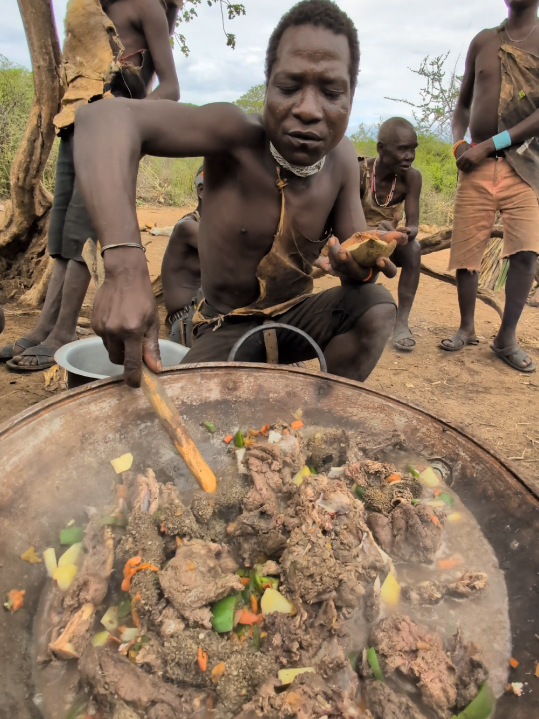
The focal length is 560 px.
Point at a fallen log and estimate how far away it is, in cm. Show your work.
Pixel: (446, 239)
Edges: (420, 244), (502, 229)
Size in the image = sqrt((502 - 420)^2 + (244 - 229)^2) = 83 px
Actual size ≈ 39.5 cm
Distance = focal length * actual size / size in the image = 560 * 39.5 / 83 = 266.5 cm
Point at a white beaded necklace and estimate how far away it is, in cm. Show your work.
Pixel: (296, 167)
Edges: (270, 151), (318, 172)
Size in the image = sqrt((318 - 270)^2 + (172 - 151)^2) = 52 px
Actual size ≈ 10.9 cm
Distance = focal length * actual size / size in the image = 560 * 10.9 / 52 = 117.4 cm
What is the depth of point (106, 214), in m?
0.891
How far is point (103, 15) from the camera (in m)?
1.534
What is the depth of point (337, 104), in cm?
103.9
